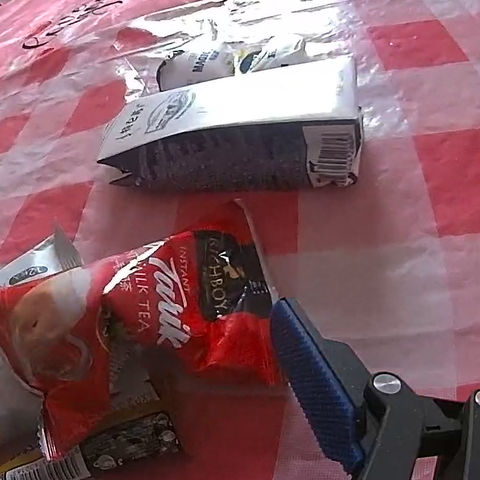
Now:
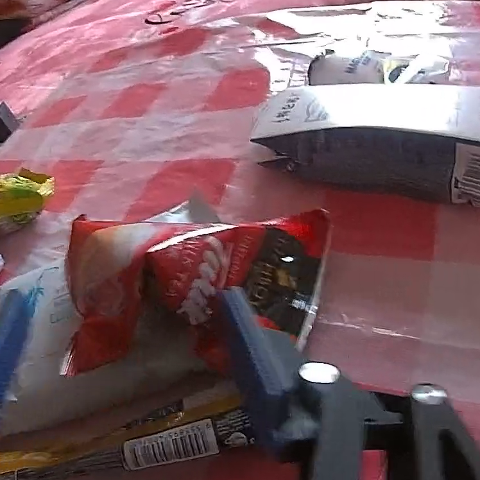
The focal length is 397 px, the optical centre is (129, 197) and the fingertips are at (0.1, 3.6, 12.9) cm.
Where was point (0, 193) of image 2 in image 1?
out of view
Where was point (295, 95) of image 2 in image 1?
[140, 106]
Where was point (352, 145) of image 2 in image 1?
[193, 150]
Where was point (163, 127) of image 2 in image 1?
[27, 159]
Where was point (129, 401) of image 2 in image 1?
[15, 437]
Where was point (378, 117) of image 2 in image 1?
[218, 114]
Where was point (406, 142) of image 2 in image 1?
[249, 136]
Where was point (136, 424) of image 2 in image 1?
[16, 455]
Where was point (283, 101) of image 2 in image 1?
[129, 114]
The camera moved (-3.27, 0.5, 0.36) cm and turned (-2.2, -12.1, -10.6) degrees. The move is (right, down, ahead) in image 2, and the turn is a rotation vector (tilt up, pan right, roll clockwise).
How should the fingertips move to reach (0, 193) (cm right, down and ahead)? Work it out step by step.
Same point in image 1: out of view, so can't triangulate
Depth ≈ 26.5 cm
Right of the camera ≈ -9.0 cm
Down from the camera ≈ -0.3 cm
Offset = (right, down, depth) − fingertips = (-9.0, -0.3, 26.5) − (0.1, 3.6, 12.9) = (-9.1, -3.9, 13.6) cm
Would closing now pinch that exact spot? no
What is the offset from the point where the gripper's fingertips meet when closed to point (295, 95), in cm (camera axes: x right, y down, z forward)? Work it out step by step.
Same point in image 1: (140, 106)
Lens distortion: too large to triangulate
Depth ≈ 20.5 cm
Right of the camera ≈ 9.4 cm
Down from the camera ≈ -5.7 cm
Offset = (right, down, depth) − fingertips = (9.4, -5.7, 20.5) − (0.1, 3.6, 12.9) = (9.3, -9.3, 7.6) cm
Would closing now pinch that exact spot? no
